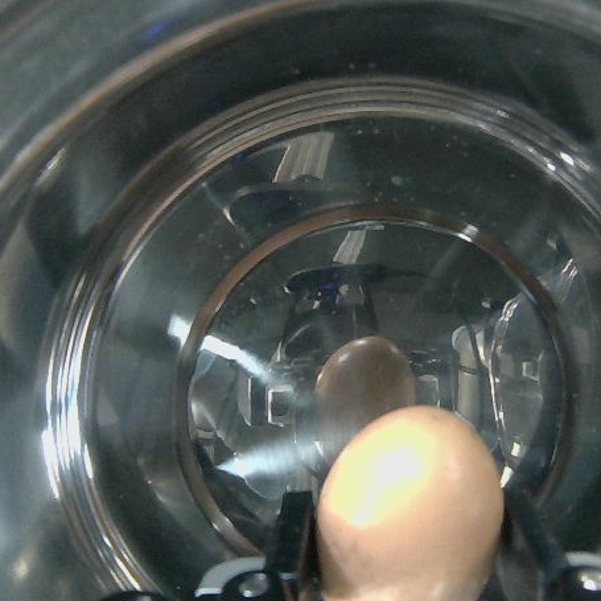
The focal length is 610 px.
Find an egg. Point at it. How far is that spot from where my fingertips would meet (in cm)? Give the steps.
Where the fingertips would meet: at (403, 526), depth ≈ 16.0 cm
Egg: at (410, 503), depth ≈ 13.0 cm
Forward = object depth - fingertip depth = 13.0 - 16.0 = -3.0 cm
Right of the fingertips ≈ -0.1 cm
Down from the fingertips ≈ -1.6 cm
Straight-line distance = √(forward² + right² + down²) = √((-3.0)² + (-0.1)² + (-1.6)²) = 3.4 cm
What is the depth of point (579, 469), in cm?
20.9
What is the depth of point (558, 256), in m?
0.20
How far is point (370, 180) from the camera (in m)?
0.19
